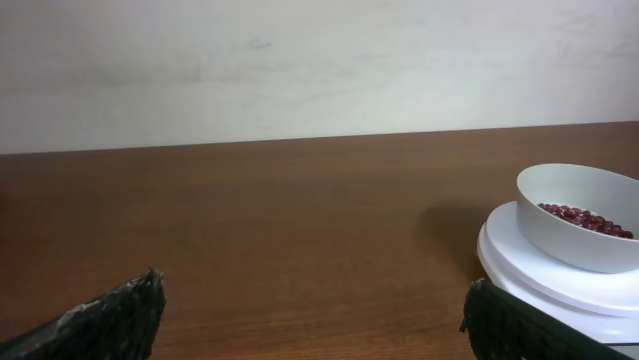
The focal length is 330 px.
From the wrist camera view, how far is the white scale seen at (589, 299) from the fingertips? In m, please.
0.267 metres.
Forward gap along the gripper's pointing direction between gripper tips and the bowl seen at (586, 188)? In m, please.
0.219 metres.
The bowl, left of the hand or right of it?
Right.
